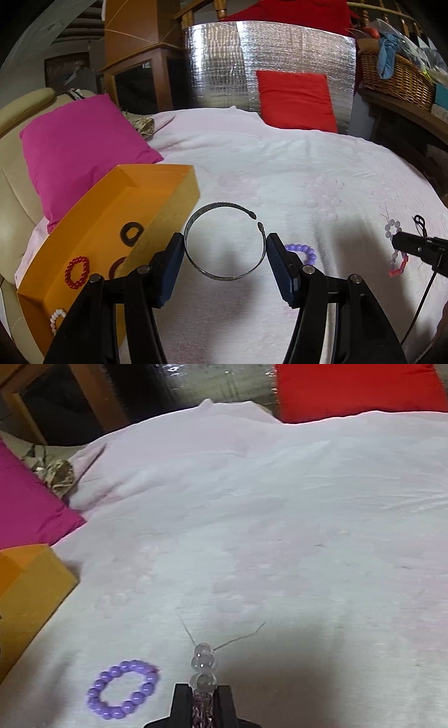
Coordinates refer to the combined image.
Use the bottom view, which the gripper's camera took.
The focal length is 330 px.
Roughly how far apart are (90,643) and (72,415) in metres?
0.924

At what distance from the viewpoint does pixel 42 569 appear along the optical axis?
334 mm

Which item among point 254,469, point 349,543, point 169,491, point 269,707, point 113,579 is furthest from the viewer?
point 169,491

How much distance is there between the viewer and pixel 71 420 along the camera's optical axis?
0.963m

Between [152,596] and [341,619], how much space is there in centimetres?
17.6

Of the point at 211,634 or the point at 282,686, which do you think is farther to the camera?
the point at 211,634

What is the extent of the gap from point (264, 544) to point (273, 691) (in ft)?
0.494

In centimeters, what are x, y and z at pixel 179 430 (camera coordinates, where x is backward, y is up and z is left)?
(-63.6, 23.4, 8.5)

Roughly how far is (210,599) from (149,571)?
9.8 cm

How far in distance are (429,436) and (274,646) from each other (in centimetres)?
40.7

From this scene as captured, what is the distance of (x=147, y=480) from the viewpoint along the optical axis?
0.608 m

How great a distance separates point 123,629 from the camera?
28.3 centimetres

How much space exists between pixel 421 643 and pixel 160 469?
0.533m

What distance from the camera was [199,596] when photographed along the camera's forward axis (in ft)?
0.931

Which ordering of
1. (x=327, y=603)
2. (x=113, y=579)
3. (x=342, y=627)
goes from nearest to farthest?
(x=342, y=627) < (x=327, y=603) < (x=113, y=579)

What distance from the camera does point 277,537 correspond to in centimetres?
30.7

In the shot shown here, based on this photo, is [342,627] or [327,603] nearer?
[342,627]

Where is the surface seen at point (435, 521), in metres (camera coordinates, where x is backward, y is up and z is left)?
(-0.255, 0.030, -0.188)

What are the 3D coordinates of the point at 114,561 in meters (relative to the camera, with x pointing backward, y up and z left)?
(-0.393, -0.017, 0.132)

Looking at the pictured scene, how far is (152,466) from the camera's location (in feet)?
2.030

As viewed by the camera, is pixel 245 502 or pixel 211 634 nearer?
pixel 211 634

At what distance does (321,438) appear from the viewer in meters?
0.495

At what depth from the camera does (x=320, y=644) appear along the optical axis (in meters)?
0.200
